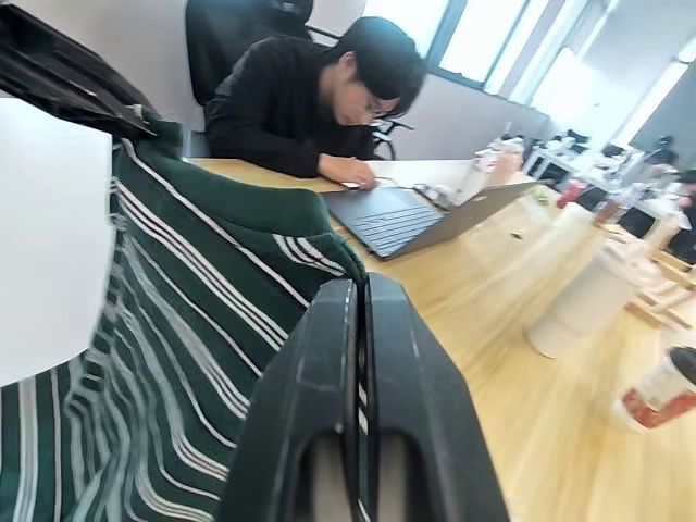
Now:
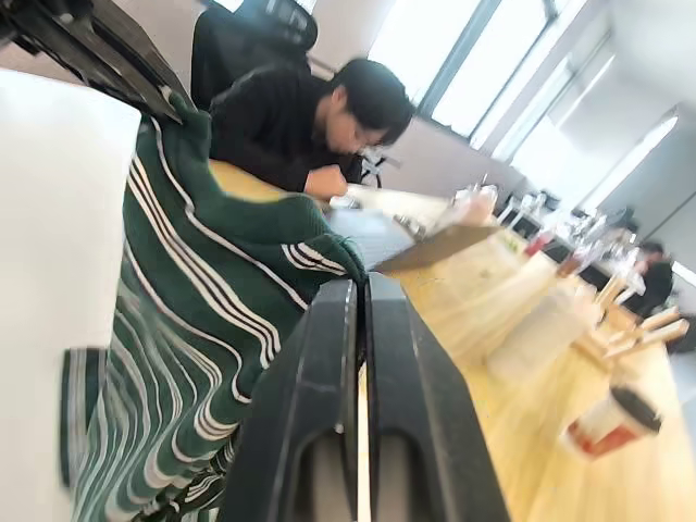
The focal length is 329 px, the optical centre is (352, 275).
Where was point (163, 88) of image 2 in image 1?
moved
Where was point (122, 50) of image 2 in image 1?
moved
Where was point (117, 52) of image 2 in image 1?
moved
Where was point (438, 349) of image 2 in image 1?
on the gripper
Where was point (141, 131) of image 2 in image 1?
moved
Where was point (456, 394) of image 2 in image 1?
on the gripper
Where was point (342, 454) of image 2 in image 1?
on the gripper
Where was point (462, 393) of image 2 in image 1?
on the gripper
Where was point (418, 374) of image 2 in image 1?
on the gripper
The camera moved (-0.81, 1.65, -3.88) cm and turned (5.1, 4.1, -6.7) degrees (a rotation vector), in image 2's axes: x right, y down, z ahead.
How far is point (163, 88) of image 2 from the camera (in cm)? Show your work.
Same point in image 1: it moved, so can't triangulate
Depth by eye ≈ 15.7 cm
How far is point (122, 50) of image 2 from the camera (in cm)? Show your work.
Same point in image 1: it moved, so can't triangulate
Depth by eye ≈ 15.6 cm
